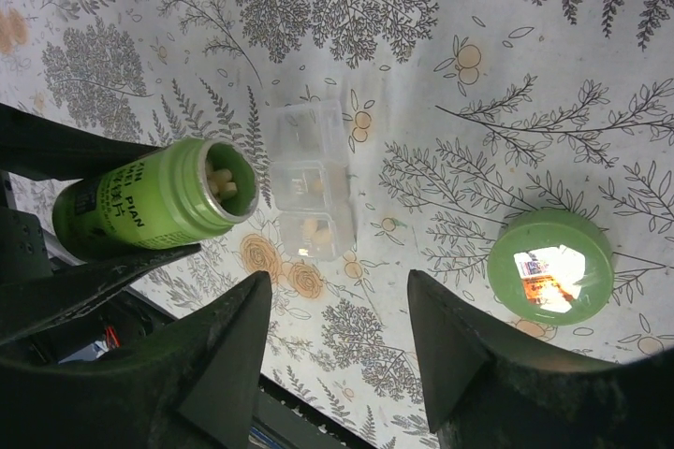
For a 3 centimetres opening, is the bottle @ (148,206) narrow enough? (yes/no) no
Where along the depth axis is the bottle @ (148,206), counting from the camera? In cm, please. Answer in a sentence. Looking through the camera, the bottle @ (148,206) is about 18 centimetres away.
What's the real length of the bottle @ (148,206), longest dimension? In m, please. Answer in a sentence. At full length, the bottle @ (148,206) measures close to 0.11 metres.
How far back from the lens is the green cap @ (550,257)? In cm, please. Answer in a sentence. The z-distance from the camera to the green cap @ (550,257) is 17 centimetres.
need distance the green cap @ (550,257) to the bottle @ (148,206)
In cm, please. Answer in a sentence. In the real scene, the green cap @ (550,257) and the bottle @ (148,206) are separated by 18 centimetres, point to point.
